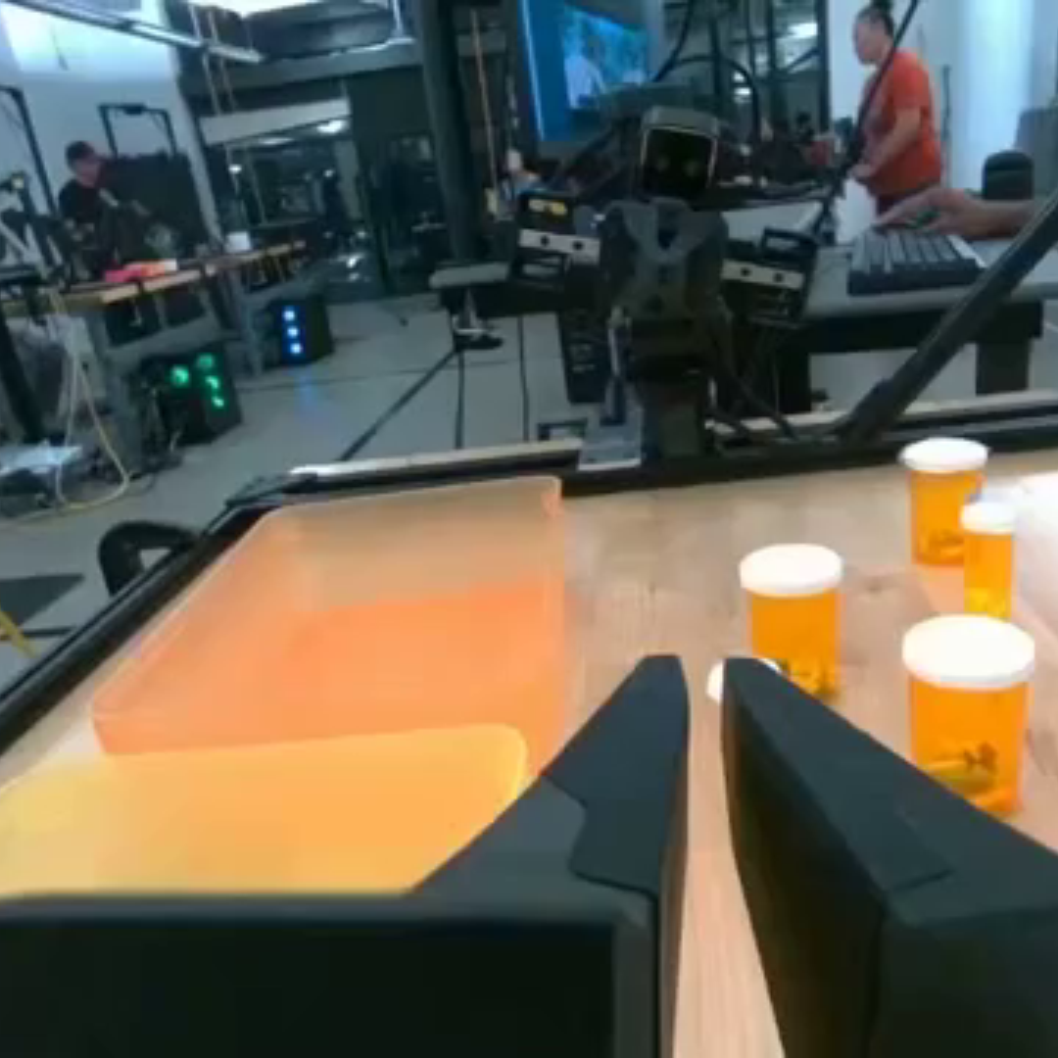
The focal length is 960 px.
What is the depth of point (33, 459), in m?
3.994
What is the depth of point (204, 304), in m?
4.868
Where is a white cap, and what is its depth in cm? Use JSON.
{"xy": [968, 650], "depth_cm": 33.7}
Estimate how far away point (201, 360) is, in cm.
462.7
